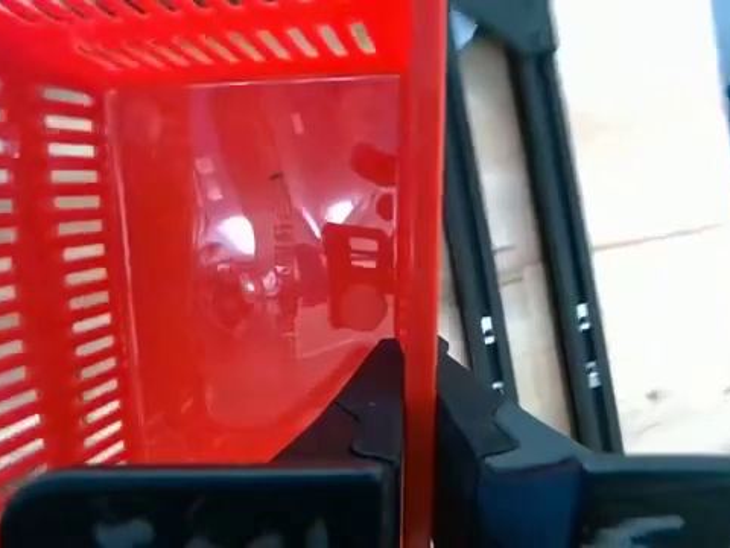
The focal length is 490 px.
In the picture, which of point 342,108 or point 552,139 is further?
point 552,139

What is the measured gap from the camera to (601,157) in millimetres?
299

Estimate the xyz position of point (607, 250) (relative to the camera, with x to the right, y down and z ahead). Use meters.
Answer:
(0.147, -0.014, 0.298)

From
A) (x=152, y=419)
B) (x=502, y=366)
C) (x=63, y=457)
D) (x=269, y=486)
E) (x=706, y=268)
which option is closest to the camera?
(x=269, y=486)

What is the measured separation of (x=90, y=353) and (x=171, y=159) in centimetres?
8.2

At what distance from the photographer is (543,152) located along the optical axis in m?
0.283

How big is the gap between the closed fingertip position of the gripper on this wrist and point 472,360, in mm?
176

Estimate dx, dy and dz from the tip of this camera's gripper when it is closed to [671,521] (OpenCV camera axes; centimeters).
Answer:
(1.3, -0.1, -7.3)

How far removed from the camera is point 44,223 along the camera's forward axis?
0.171m

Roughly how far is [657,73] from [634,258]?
11.6 cm

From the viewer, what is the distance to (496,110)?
0.951 feet

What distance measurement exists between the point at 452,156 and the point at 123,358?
192 millimetres

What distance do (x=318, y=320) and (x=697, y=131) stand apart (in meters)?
0.276

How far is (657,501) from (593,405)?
278mm

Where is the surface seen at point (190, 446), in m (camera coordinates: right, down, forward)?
(-0.074, 0.073, 0.207)

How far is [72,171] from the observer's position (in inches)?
7.21

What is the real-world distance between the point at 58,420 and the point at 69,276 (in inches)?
2.06

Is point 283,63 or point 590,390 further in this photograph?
point 590,390

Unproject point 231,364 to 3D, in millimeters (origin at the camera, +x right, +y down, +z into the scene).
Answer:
(-55, 37, 202)

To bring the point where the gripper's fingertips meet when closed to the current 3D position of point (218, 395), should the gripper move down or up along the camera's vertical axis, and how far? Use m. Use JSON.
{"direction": "down", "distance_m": 0.031}

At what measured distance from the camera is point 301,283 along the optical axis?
194mm

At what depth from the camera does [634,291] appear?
0.300m

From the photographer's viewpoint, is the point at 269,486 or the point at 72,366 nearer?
the point at 269,486

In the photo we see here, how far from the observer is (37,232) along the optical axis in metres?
0.168

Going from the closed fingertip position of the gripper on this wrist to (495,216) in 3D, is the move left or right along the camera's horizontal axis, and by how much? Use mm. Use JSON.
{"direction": "right", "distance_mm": 66}

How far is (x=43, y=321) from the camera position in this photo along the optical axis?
16.9 centimetres

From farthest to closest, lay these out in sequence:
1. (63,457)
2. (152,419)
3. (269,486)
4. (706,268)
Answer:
(706,268) → (152,419) → (63,457) → (269,486)
